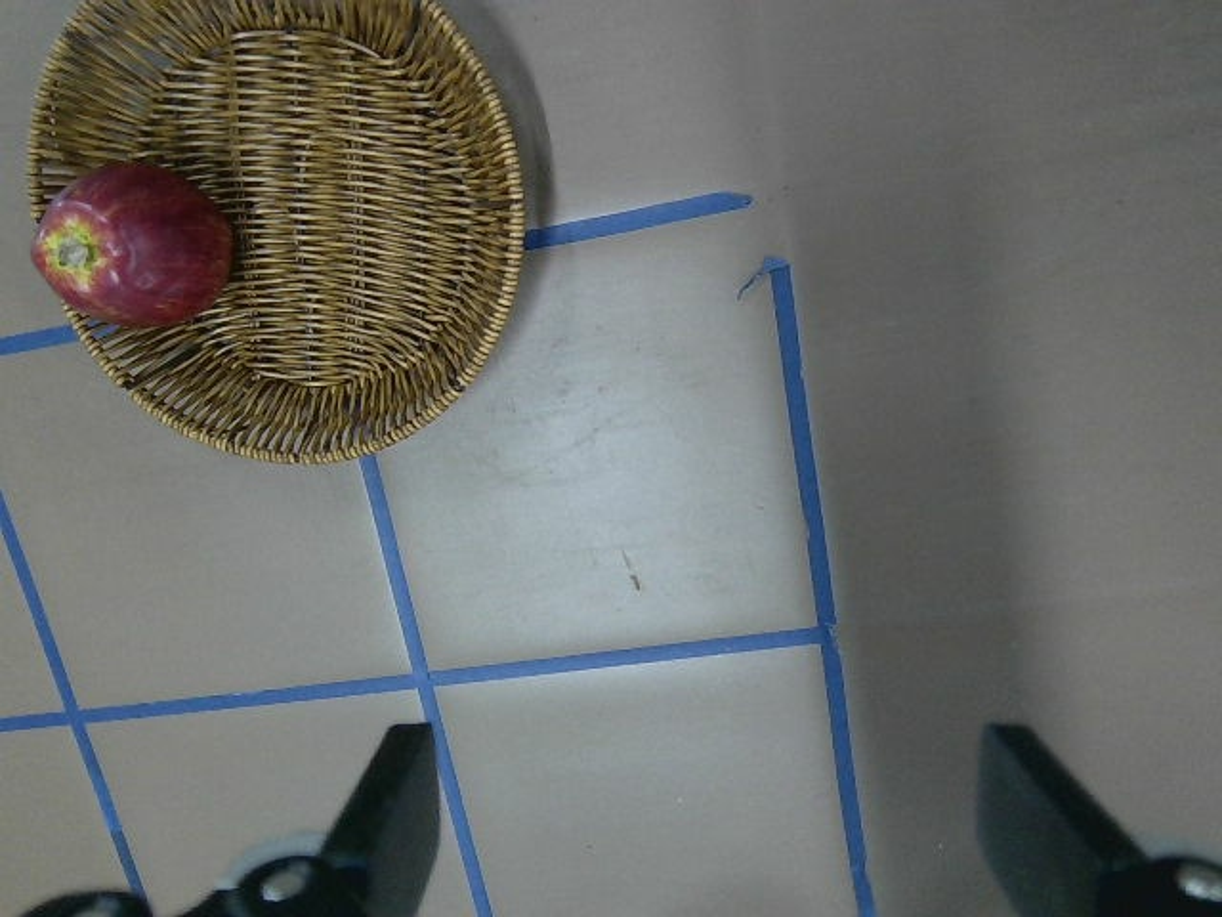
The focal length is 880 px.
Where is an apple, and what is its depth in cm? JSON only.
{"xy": [134, 247], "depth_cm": 41.9}
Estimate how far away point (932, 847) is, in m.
0.52
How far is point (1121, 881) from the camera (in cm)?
10.7
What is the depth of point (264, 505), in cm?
52.1
